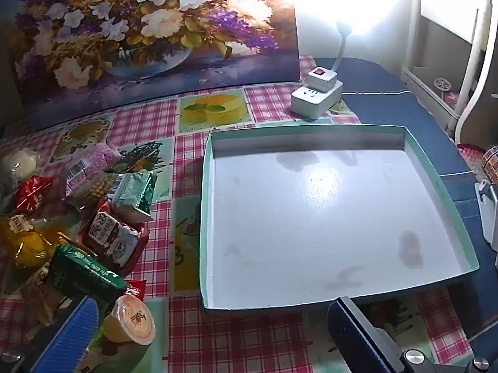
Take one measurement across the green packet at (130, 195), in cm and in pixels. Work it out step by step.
True size ≈ 4.7 cm
Edge pixels: (113, 194), (152, 198)
Size in pixels = √((152 - 113)² + (198 - 194)²) = 39 px
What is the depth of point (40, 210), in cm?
36.2
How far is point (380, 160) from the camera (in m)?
0.315
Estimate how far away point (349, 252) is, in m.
0.250
